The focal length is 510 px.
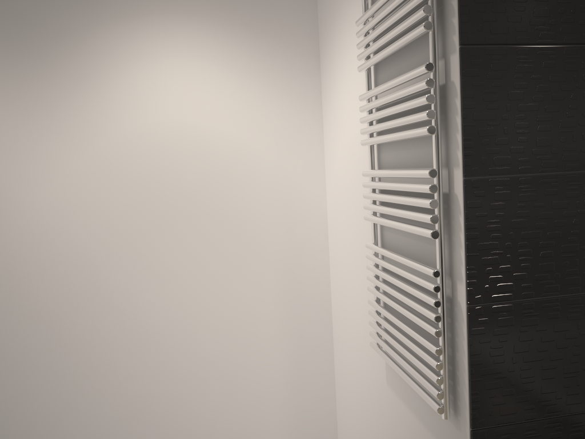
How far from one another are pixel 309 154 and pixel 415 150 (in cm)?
95

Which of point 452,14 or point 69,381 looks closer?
point 452,14

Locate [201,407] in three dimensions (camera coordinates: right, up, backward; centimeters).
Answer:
(-40, -90, -221)

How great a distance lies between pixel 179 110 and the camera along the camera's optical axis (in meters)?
2.12

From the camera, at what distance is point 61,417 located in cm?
211

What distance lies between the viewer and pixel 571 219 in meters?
1.14

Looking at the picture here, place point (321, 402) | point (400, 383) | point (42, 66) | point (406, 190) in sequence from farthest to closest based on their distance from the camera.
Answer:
point (321, 402) > point (42, 66) > point (400, 383) > point (406, 190)

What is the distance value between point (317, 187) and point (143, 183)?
2.45 feet

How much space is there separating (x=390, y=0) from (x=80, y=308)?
5.48ft

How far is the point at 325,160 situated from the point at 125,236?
914 millimetres

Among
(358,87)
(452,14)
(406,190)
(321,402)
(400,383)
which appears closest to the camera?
(452,14)

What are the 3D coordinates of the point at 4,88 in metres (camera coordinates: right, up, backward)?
(-1.13, 0.45, -2.00)

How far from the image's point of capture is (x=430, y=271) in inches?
45.7

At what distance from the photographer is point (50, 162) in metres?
2.04

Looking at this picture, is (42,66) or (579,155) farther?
(42,66)

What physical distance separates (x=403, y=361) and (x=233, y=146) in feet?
3.89

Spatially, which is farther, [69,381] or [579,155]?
[69,381]

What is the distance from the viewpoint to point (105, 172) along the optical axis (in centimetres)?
208

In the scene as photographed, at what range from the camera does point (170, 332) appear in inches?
85.4

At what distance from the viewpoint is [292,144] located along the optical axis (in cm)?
222

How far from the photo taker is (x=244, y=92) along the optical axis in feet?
7.12

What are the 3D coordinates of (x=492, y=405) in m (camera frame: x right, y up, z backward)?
(0.45, -0.45, -1.13)

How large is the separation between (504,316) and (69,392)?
5.88 ft
